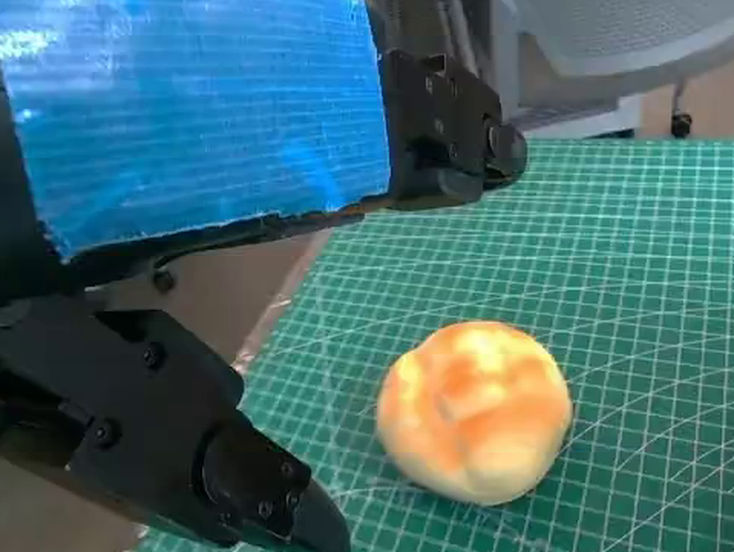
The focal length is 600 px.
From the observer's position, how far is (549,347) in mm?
286

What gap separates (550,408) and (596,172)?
0.663 ft

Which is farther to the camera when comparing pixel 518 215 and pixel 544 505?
pixel 518 215

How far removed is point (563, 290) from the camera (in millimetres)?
309

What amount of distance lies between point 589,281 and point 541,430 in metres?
0.12

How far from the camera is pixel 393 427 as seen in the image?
23.5 cm

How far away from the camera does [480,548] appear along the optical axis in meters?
0.23

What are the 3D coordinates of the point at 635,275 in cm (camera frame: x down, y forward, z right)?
(0.0, 30.4, 13.8)

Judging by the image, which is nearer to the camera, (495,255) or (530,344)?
(530,344)

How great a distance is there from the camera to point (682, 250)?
30.7cm

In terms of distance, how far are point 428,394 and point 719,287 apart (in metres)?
0.16

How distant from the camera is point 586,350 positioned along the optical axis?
27.9 cm

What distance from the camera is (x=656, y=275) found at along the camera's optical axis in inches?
11.81

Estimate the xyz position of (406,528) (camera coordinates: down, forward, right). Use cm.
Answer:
(10.4, 24.1, 1.6)

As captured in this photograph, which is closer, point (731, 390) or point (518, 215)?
point (731, 390)

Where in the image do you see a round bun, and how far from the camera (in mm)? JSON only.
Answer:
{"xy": [474, 413], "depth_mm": 219}

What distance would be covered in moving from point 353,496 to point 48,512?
1.26 m

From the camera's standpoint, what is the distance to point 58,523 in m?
1.23
